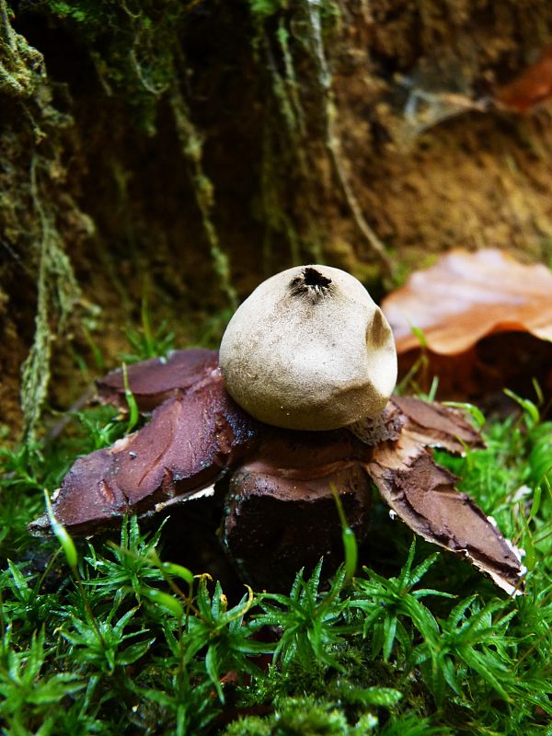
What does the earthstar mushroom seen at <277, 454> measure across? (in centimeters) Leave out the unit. 6
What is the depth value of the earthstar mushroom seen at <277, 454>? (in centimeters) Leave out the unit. 12
